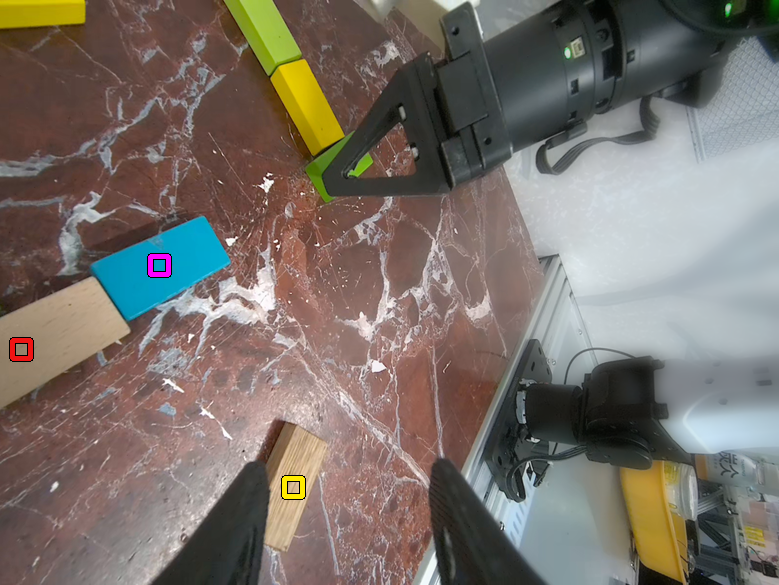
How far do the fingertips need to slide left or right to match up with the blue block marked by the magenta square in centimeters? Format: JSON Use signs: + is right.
{"right_cm": -9.7}

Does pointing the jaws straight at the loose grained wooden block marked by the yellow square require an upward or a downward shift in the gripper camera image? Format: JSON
{"result": "down"}

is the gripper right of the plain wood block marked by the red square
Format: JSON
{"result": true}

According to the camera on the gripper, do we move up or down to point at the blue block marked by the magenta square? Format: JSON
{"result": "up"}

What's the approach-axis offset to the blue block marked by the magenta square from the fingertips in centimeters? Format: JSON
{"result_cm": 9.4}

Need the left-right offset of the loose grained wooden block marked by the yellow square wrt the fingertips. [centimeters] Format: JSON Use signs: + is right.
{"right_cm": -3.4}

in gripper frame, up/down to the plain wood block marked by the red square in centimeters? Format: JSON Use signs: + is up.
{"up_cm": 0.9}

